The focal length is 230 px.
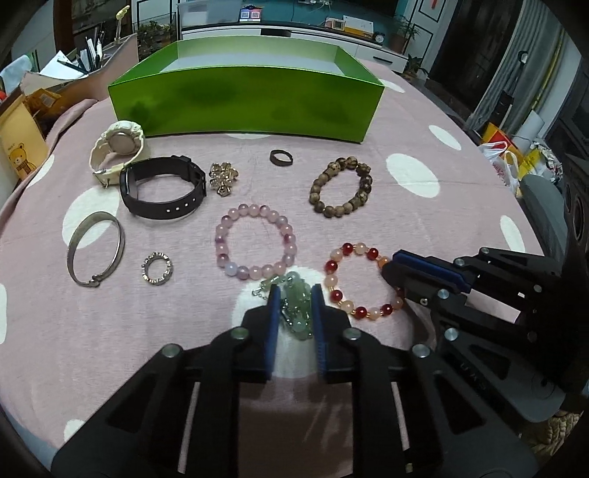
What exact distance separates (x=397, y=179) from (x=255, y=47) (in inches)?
12.09

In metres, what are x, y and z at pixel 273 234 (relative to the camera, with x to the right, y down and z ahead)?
(-0.014, 0.001, 0.156)

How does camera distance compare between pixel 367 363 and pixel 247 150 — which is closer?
pixel 367 363

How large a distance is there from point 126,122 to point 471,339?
297 mm

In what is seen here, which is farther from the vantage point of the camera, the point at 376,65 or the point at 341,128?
the point at 376,65

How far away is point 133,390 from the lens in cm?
4.4

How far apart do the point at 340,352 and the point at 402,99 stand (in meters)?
0.47

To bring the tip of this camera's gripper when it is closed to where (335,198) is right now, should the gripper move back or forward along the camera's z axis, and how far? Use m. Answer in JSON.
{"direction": "forward", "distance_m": 0.052}

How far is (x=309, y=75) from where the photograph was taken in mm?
162

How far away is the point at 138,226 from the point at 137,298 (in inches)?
2.21

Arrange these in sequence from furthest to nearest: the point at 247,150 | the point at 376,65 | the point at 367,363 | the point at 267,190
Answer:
1. the point at 376,65
2. the point at 247,150
3. the point at 267,190
4. the point at 367,363

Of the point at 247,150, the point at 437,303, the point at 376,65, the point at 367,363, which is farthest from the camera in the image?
the point at 376,65

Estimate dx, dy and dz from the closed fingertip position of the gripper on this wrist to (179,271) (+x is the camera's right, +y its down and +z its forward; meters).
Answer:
(-0.074, -0.010, 0.000)

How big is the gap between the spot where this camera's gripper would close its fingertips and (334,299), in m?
0.03

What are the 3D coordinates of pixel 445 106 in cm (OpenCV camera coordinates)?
(174.5, -146.5, 186.7)

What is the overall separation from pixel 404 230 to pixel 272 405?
16.3 centimetres

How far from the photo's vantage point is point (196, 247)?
5.60 inches

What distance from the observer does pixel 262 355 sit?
0.07 metres

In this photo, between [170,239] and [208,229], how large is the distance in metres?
0.03

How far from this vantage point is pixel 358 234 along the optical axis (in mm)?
167

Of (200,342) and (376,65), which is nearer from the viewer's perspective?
(200,342)

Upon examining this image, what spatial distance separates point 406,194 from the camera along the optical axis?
0.659 feet

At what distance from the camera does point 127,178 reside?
0.13 metres

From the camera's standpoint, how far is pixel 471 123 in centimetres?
158.7

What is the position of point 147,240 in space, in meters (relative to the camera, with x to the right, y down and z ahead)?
(-0.105, 0.006, 0.138)

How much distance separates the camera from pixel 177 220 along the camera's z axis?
15.0 cm

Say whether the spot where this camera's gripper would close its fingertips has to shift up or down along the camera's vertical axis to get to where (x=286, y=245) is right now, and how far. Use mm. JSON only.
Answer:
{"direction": "up", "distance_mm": 26}
